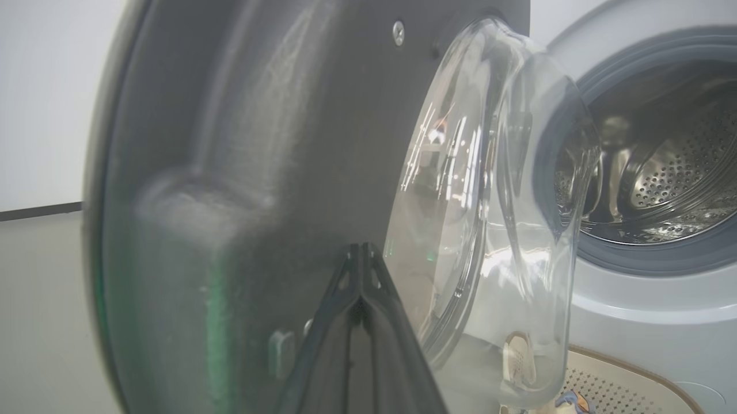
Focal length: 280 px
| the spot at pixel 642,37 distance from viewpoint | 30.1 centimeters |
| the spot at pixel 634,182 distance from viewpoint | 60.8 centimeters |
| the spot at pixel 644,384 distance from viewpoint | 43.9 centimeters |
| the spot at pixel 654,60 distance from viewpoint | 31.4 centimeters |
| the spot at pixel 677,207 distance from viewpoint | 58.7 centimeters |
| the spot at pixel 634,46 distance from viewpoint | 31.0 centimeters |
